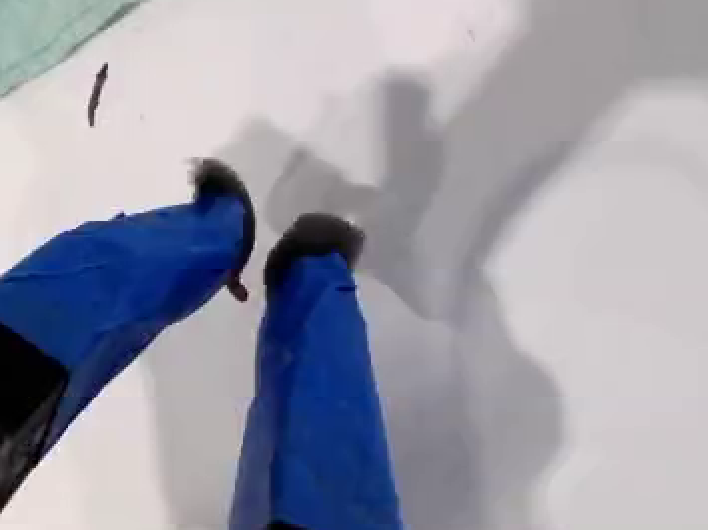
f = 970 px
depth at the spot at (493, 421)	18 cm
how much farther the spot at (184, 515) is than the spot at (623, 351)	4 cm
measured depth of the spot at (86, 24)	18 cm
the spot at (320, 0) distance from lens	17 cm
